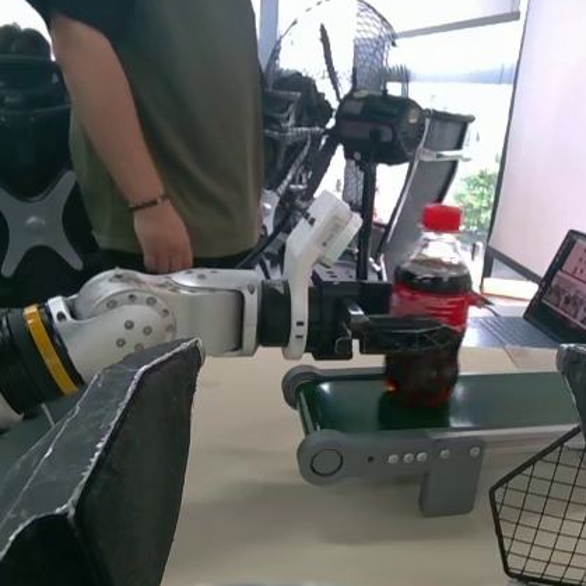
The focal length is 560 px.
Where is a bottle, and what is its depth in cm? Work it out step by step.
Location: (432, 281)
Opposite edges: (422, 407), (442, 204)
Apparent size = √((442 − 422)² + (407 − 204)²) = 204 px
True size ≈ 15.4 cm
Distance from the camera = focal length × true size / apparent size = 560 × 15.4 / 204 = 42.3 cm
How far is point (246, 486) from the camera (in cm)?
42.3
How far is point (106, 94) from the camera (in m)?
0.838
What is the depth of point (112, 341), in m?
0.316
